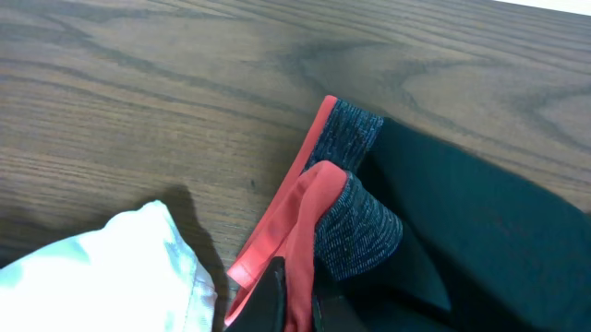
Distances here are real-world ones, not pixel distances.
How far is the spot at (437, 287) located from the spot at (41, 134)? Round it.
Answer: Approximately 31 cm.
From the camera, how far is the spot at (386, 17)? Round it.
Answer: Approximately 26 cm.
What's the camera depth reading for the spot at (41, 134)? Round it.
Answer: Approximately 23 cm.
Depth estimate for the spot at (476, 201), please. Round it.
Answer: Approximately 22 cm.
Camera distance of the spot at (242, 81)? Round it.
Answer: Approximately 24 cm.
Can you see whether the spot at (445, 274) or the spot at (576, 19) is farther from the camera?
Answer: The spot at (576, 19).
Estimate how far from the lens the spot at (437, 287) is. Round it.
Answer: Approximately 21 cm.
How much distance lies between the spot at (242, 81) and the spot at (576, 19), point to point? Round it.
Answer: Approximately 30 cm.
